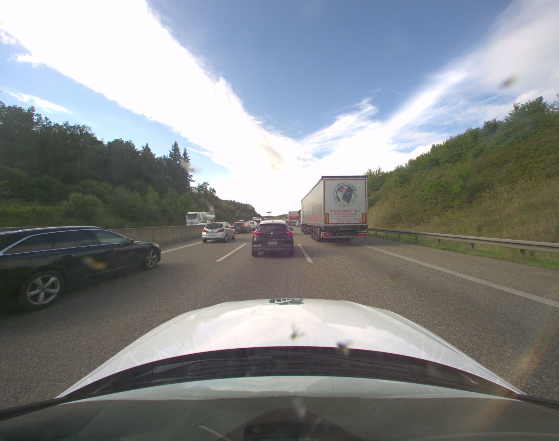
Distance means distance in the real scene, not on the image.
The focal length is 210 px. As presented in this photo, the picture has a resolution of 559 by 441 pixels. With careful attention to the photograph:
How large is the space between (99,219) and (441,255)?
46444 mm

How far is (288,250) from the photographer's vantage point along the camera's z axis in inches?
333

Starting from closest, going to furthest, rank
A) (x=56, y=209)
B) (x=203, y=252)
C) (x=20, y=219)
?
1. (x=203, y=252)
2. (x=20, y=219)
3. (x=56, y=209)

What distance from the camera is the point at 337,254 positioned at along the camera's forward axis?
30.5 ft

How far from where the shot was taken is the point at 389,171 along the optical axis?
176ft

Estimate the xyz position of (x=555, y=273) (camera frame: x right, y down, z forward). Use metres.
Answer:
(7.33, 1.45, 5.63)

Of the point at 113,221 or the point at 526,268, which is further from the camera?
the point at 113,221

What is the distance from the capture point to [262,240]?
859cm

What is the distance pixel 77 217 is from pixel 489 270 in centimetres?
4486

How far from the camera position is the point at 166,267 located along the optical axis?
6.97 m

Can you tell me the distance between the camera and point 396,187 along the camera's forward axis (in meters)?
36.2

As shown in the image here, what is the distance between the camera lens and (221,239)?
48.1 ft

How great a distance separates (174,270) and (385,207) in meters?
32.9

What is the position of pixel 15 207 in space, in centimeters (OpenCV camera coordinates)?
(-3508, -158, 2741)

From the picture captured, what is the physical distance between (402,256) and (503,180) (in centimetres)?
1577

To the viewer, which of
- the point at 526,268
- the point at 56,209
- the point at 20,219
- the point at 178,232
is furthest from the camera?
the point at 56,209

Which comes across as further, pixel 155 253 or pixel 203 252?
pixel 203 252

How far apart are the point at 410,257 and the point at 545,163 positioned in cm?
1601

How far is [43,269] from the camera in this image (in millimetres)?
3938

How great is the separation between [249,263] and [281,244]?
5.17 feet

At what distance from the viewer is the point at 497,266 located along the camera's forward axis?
6.54 metres

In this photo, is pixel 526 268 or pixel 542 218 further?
pixel 542 218

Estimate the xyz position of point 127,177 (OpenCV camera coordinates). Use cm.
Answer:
(-5956, -1553, 7966)
